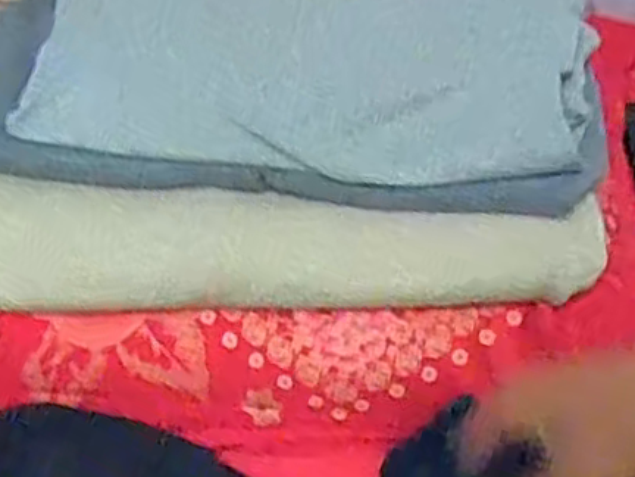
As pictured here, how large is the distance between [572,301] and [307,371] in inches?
6.92

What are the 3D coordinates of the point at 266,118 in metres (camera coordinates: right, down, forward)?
(-0.033, -0.078, 0.594)

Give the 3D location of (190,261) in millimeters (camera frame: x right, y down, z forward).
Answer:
(-82, 15, 589)

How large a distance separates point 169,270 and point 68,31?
0.21 metres

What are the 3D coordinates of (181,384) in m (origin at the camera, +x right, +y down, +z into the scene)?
(-0.090, 0.097, 0.606)

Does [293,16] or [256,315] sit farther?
[293,16]

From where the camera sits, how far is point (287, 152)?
1.925ft

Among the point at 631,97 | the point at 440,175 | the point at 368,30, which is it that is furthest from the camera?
the point at 631,97

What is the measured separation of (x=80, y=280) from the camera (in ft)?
1.95

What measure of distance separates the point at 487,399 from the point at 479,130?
6.69 inches

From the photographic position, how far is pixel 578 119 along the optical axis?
0.58 meters

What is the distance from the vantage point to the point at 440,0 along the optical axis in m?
0.67

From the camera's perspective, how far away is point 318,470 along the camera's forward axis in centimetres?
61.5

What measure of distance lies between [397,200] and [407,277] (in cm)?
5.1

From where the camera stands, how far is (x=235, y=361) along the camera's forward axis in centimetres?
60.1

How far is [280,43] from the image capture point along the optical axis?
0.65m

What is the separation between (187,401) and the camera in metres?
0.61

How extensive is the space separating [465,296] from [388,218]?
69mm

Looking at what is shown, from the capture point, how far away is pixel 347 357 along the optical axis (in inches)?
23.34

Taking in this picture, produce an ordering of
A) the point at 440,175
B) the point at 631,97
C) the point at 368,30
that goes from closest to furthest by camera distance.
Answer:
the point at 440,175 < the point at 368,30 < the point at 631,97

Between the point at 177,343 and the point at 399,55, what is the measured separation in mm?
245

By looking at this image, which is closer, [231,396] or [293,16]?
[231,396]
